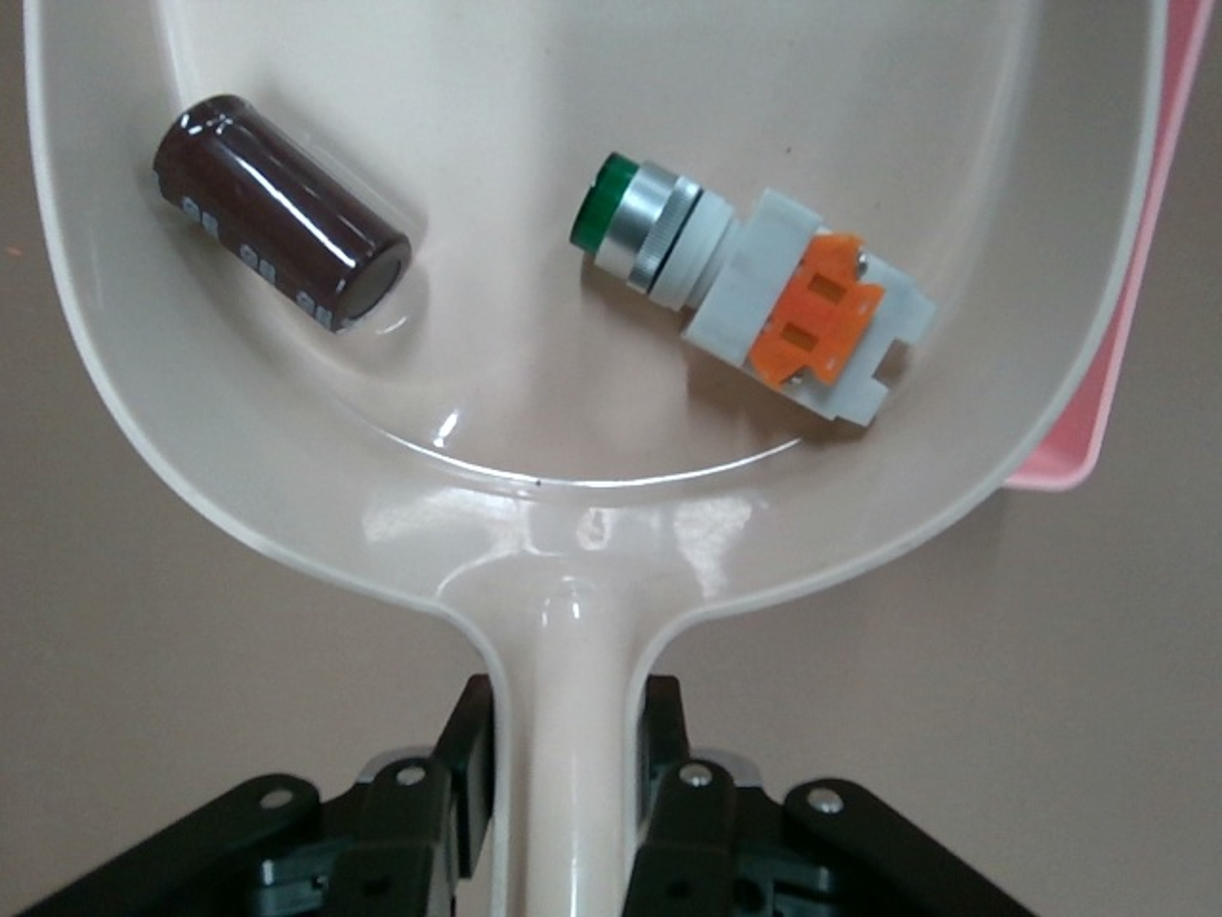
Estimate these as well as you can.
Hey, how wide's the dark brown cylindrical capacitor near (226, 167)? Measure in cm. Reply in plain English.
Just about 2.7 cm.

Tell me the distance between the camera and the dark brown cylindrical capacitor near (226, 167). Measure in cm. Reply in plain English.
15.8 cm from the camera.

